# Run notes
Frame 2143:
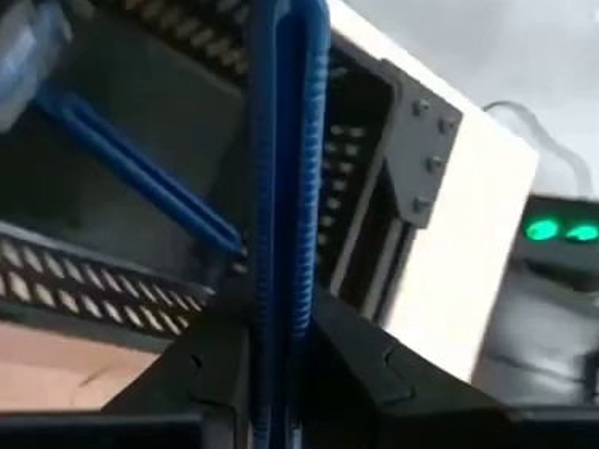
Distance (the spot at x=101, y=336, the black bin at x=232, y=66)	10.6 centimeters
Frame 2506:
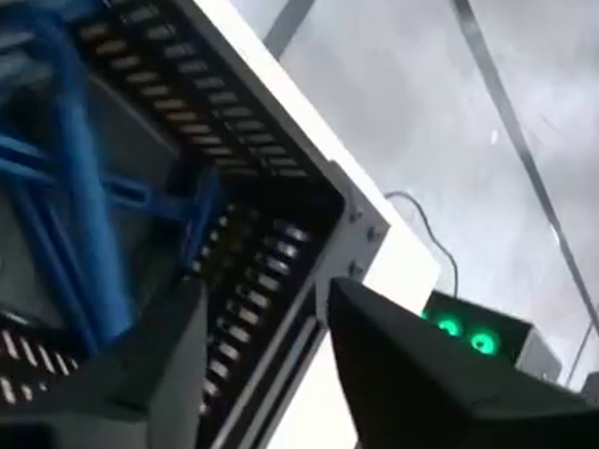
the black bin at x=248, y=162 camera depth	17.8 centimeters
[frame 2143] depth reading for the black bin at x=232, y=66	18.6 centimeters
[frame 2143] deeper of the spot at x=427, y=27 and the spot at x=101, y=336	The spot at x=427, y=27
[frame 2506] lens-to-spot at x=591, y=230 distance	330.2 centimeters
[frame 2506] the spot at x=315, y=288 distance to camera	20.0 centimeters
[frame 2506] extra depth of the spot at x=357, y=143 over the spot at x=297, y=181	137.5 centimeters
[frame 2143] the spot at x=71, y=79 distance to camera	16.1 centimeters
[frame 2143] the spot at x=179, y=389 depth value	6.1 centimeters
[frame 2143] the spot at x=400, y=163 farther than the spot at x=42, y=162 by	6.5 centimeters
